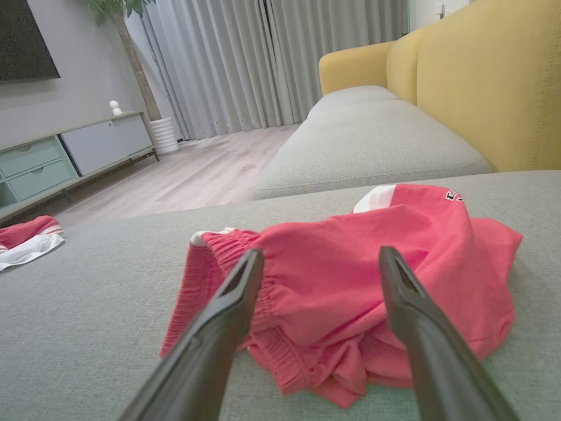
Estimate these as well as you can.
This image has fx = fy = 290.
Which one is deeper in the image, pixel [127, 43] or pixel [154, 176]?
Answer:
From the camera's viewpoint, the farther of pixel [154, 176] and pixel [127, 43] is pixel [127, 43].
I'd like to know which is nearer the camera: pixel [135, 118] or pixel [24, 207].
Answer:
Of pixel [135, 118] and pixel [24, 207], the one in front from the camera's view is pixel [24, 207].
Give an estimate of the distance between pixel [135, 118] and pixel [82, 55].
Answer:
The actual distance between pixel [135, 118] and pixel [82, 55] is close to 2.3 ft.
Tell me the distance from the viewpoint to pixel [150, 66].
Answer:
In camera coordinates, pixel [150, 66] has a depth of 12.4 ft.
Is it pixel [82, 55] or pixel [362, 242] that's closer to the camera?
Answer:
In the comparison between pixel [82, 55] and pixel [362, 242], the closer to the camera is pixel [362, 242].
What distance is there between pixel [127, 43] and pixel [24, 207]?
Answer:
Pixel [127, 43] and pixel [24, 207] are 6.6 ft apart.
